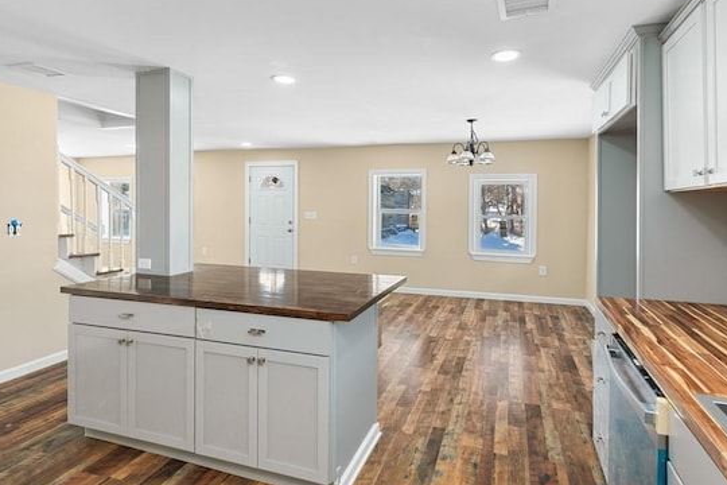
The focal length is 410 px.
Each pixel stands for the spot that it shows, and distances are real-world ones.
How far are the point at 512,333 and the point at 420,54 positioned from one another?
314 centimetres

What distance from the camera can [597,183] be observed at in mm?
2709

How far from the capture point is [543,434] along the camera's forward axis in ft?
8.14

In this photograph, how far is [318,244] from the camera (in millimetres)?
6913

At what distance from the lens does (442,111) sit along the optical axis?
156 inches

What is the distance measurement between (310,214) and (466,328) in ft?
11.1

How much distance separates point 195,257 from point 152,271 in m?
5.04

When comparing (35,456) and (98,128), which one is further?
(98,128)

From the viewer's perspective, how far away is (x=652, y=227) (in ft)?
6.44

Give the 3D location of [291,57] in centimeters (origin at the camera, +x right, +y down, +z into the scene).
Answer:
(-45, -117, 258)

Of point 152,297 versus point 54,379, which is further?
point 54,379

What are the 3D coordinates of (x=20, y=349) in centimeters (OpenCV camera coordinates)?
(-272, 85, 352)

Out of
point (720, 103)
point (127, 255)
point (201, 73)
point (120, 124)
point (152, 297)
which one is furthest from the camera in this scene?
point (127, 255)

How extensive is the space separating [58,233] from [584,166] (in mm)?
5955

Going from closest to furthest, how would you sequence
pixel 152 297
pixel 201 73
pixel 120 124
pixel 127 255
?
pixel 152 297
pixel 201 73
pixel 120 124
pixel 127 255

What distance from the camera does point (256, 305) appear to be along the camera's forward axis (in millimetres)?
1994

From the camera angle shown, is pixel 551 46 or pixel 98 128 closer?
pixel 551 46

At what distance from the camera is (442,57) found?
8.22 ft

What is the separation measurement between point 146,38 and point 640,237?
2843 millimetres

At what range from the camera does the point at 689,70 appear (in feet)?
5.47

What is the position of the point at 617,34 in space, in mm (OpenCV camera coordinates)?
(1342, -1099, 2056)

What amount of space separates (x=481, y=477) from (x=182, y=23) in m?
2.76

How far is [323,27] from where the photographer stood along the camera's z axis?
6.97 ft
